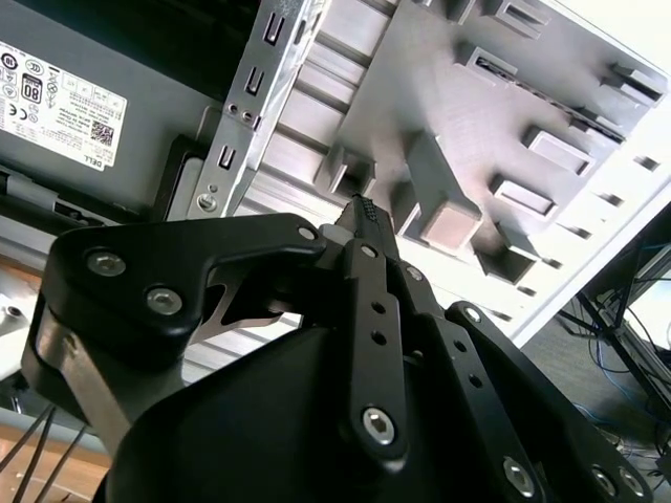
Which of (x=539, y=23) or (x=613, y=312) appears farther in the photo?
(x=613, y=312)

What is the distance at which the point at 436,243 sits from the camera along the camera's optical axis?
9.56 inches

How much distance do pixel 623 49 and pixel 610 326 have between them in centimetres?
101.0

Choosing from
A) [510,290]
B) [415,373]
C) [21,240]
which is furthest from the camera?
[510,290]

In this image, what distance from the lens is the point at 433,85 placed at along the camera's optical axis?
32.6 cm

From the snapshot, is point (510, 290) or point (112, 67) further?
point (510, 290)

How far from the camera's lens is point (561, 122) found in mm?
335

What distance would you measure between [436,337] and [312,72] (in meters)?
0.286

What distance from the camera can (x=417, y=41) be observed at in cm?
31.0

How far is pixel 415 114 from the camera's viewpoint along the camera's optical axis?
0.338 meters

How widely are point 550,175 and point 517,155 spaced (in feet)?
0.121

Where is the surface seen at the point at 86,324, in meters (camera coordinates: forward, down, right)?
(0.072, 0.013, -0.044)

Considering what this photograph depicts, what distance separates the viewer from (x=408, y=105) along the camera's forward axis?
0.335m

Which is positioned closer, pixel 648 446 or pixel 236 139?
pixel 236 139

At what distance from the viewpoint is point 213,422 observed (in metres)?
0.061

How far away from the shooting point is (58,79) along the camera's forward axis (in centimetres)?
18.9

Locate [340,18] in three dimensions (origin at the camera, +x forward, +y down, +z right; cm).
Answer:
(30.8, -17.2, 0.4)

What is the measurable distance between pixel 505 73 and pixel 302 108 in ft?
0.517

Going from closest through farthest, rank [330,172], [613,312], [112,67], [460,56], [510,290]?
[112,67] < [460,56] < [330,172] < [510,290] < [613,312]

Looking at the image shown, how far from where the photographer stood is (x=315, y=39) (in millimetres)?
317

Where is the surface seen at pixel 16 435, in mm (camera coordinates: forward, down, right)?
(589, 269, -456)

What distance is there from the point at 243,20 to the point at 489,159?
224 mm

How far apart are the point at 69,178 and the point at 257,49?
0.410ft
